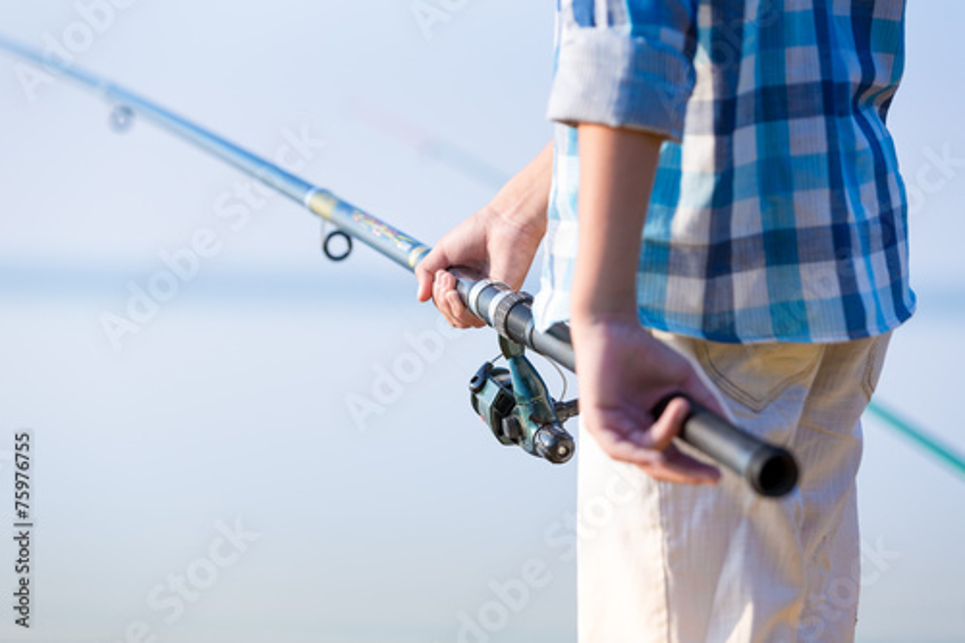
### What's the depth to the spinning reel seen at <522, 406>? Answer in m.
1.364

